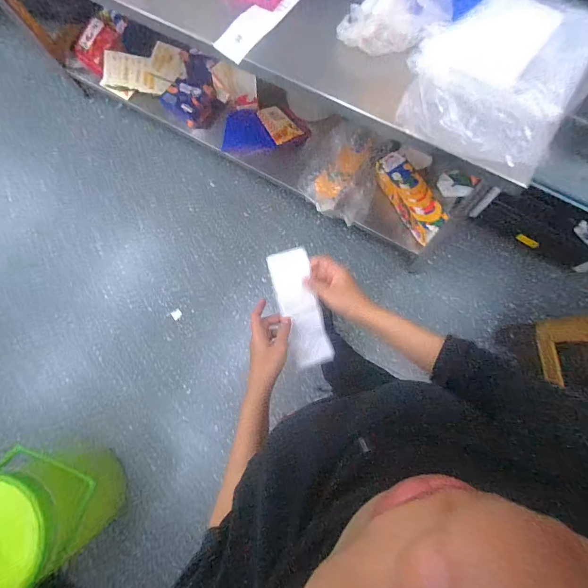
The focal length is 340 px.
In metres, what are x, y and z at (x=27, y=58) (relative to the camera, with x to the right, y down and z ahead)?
(-1.375, -1.217, 1.779)

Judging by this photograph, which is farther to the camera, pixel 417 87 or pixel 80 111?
pixel 80 111

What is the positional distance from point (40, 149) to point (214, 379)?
4.998ft

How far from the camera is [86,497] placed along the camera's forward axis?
3.540 feet

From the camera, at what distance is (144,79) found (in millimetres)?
1473

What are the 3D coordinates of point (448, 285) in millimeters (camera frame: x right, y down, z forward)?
(638, -36, 1427)

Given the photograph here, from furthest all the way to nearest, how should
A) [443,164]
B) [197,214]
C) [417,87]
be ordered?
1. [197,214]
2. [443,164]
3. [417,87]

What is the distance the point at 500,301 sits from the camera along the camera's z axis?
1.407 metres

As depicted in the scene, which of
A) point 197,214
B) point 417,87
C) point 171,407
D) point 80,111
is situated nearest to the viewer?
point 417,87

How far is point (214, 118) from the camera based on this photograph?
1.510 meters

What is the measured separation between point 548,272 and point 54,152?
2.355 metres

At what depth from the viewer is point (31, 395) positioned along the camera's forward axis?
4.851 feet

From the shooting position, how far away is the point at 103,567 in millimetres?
1241

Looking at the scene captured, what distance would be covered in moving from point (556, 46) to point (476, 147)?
11.07 inches

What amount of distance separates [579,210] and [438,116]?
754mm

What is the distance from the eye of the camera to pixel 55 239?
1.637 metres

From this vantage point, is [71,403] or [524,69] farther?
[71,403]

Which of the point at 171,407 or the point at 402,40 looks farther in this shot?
the point at 171,407

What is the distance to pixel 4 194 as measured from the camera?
1.736 m

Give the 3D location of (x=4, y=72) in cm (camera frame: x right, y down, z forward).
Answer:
(-153.1, -117.3, 182.5)

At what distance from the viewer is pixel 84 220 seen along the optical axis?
5.421 feet

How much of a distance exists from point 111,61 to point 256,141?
28.38 inches

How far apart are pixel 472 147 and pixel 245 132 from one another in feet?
3.418
